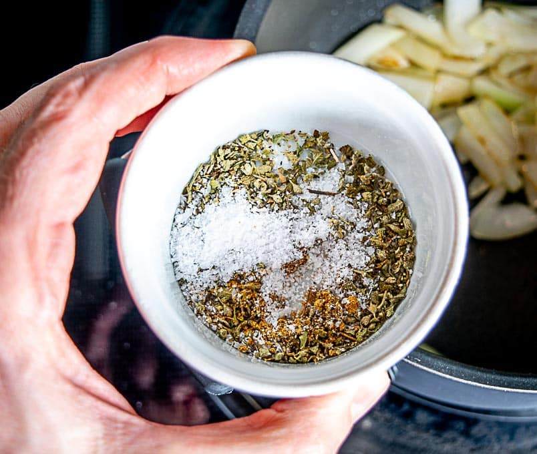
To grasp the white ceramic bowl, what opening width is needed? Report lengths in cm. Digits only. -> 9
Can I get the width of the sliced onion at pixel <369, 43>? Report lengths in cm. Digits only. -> 1
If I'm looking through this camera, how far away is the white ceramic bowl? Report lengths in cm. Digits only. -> 25
